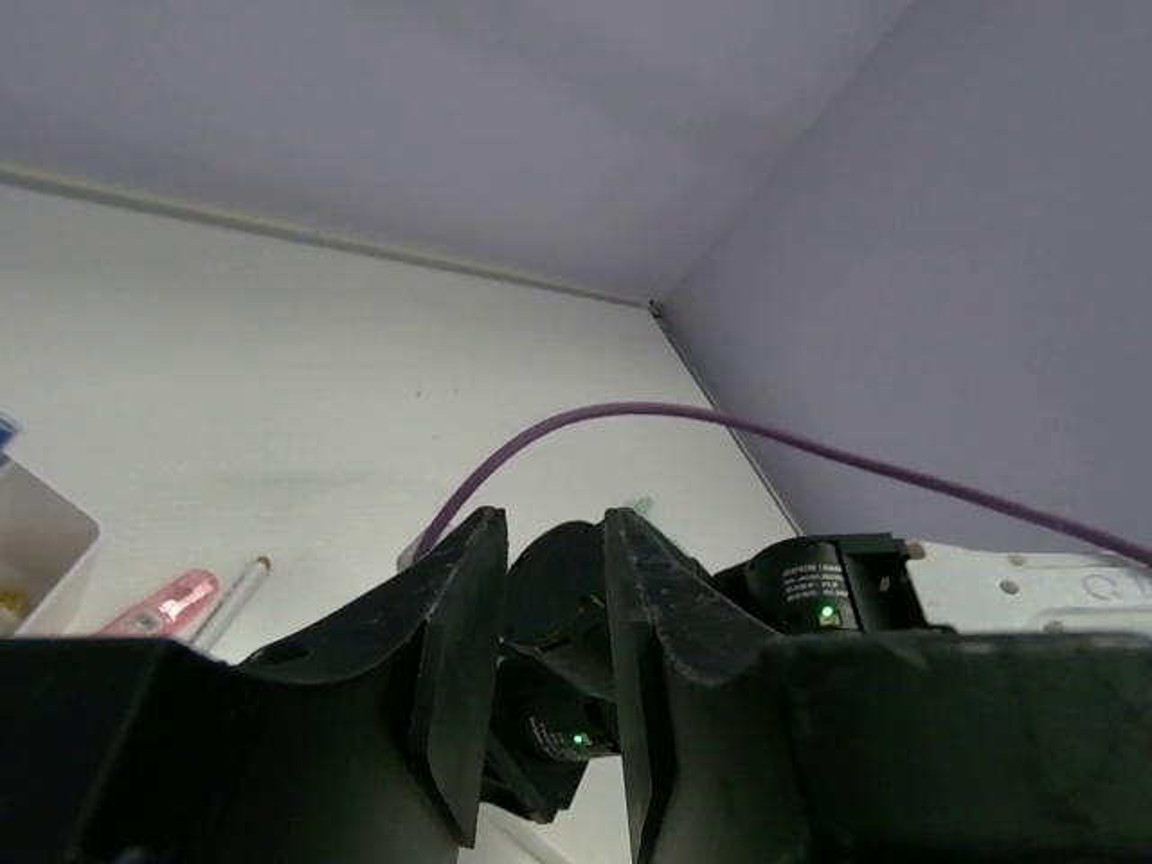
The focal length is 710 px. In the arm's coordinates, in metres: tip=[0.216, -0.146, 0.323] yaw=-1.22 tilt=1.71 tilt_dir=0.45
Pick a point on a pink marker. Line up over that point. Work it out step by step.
Pink marker: at (170, 611)
Spot straight below the gripper: below the picture
Error right in the picture: about -0.075 m
Error up in the picture: about 0.133 m
Picture right, in the arm's axes = (cos(yaw), sin(yaw)) = (cos(-1.22), sin(-1.22)) = (0.344, -0.939)
Picture up, in the arm's axes = (-sin(yaw), cos(yaw)) = (0.939, 0.344)
Move = error right * picture right + error up * picture up = -0.075 * (0.344, -0.939) + 0.133 * (0.939, 0.344) = (0.099, 0.116) m
Target = tip + move = (0.216, -0.146) + (0.099, 0.116) = (0.315, -0.030) m
Distance to move = sqrt(0.099^2 + 0.116^2) = 0.153 m
Already lined up (within 0.02 m)? 0.153 >= 0.02, so no
